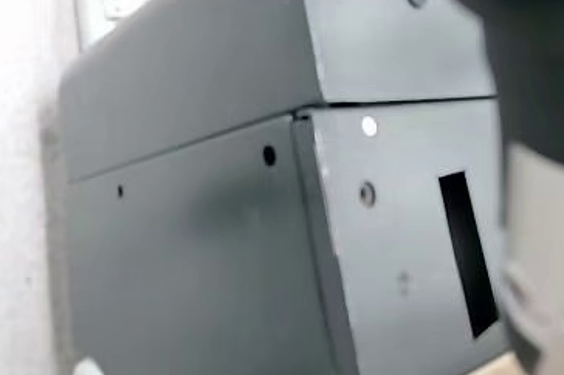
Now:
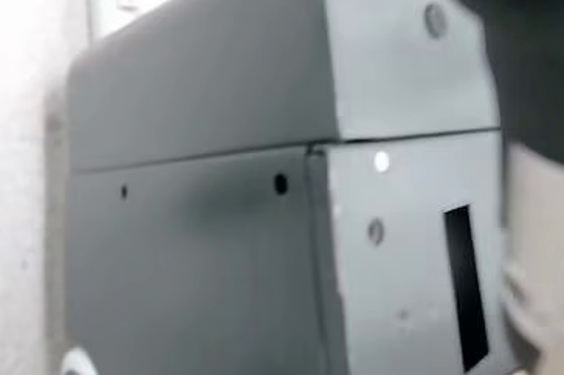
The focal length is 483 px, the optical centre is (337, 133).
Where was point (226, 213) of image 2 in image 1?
[220, 194]
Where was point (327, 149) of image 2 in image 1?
[311, 113]
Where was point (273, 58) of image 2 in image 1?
[253, 32]
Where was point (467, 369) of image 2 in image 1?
[476, 335]
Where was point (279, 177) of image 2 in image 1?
[267, 149]
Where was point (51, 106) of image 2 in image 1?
[46, 120]
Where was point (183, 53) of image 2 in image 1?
[167, 43]
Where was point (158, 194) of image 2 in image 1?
[153, 188]
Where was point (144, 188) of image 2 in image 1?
[140, 184]
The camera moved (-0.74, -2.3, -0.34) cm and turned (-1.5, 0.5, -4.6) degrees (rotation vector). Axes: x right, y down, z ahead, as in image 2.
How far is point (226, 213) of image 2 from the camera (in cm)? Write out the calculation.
Match in image 1: (220, 194)
Lens distortion: small
With the camera's turn undone = (220, 194) rotated by (1.5, -0.5, 4.6) degrees = (212, 172)
Parallax in y = 172 - 213 = -41 px
Pixels from centre = 172 - 133 = 39 px
Depth = (focal length · move down - pixels from centre · move ahead) / parallax = (483 · (-2.3) - 39 · (-0.34)) / (-41) = (-1110.9 - (-13.26)) / (-41) = -1097.64 / (-41) = 26.8 cm
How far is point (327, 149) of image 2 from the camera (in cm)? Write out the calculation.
Match in image 1: (311, 113)
Lens distortion: small
With the camera's turn undone = (311, 113) rotated by (1.5, -0.5, 4.6) degrees = (309, 98)
Parallax in y = 98 - 149 = -51 px
Pixels from centre = 98 - 133 = -35 px
Depth = (focal length · move down - pixels from centre · move ahead) / parallax = (483 · (-2.3) - (-35) · (-0.34)) / (-51) = (-1110.9 - 11.9) / (-51) = -1122.8 / (-51) = 22.0 cm
